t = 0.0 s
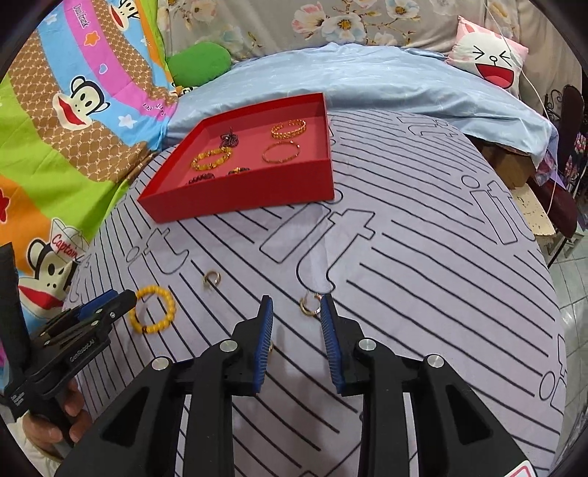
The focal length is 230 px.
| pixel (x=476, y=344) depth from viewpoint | 11.5 cm |
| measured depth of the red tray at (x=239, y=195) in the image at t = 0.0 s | 22.6 cm |
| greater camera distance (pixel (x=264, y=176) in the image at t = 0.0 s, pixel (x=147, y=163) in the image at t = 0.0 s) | pixel (x=147, y=163) in the image at t = 0.0 s |
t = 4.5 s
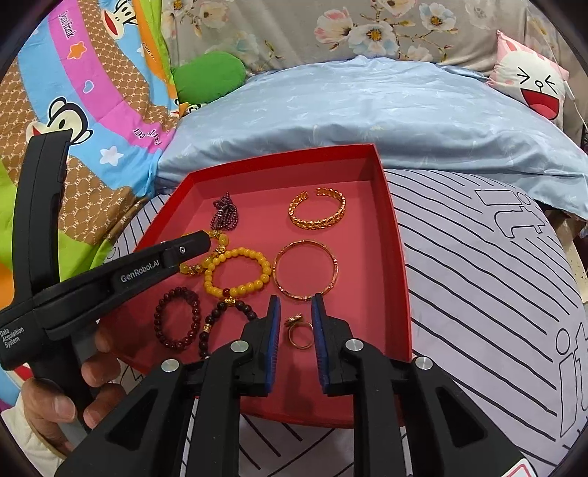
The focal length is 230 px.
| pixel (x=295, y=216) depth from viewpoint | 23.6 cm |
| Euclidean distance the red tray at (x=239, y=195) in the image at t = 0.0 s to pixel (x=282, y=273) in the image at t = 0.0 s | 9.6 cm |
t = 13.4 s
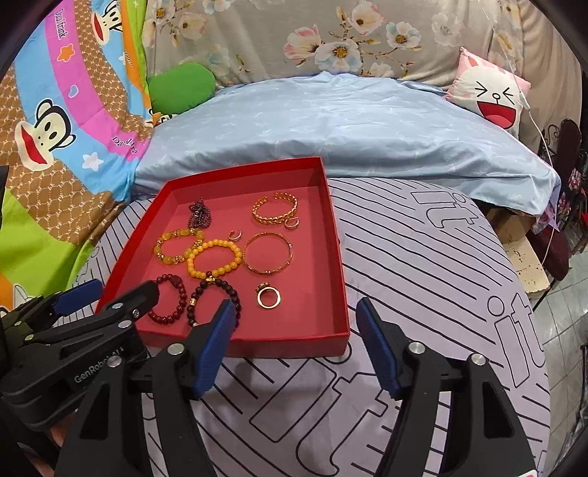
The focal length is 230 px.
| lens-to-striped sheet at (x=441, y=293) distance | 18.6 cm |
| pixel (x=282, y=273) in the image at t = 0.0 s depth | 19.0 cm |
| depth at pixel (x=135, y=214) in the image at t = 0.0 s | 31.0 cm |
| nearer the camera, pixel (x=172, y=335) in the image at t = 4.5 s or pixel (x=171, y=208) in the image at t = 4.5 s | pixel (x=172, y=335) in the image at t = 4.5 s |
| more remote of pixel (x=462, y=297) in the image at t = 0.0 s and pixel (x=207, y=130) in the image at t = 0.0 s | pixel (x=207, y=130) in the image at t = 0.0 s |
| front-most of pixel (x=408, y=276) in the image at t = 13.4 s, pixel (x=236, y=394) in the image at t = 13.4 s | pixel (x=236, y=394) in the image at t = 13.4 s |
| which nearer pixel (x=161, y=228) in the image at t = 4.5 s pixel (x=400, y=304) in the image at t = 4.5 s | pixel (x=400, y=304) in the image at t = 4.5 s |
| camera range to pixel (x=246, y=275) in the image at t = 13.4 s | 23.1 cm |
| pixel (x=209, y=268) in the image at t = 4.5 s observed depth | 21.2 cm |
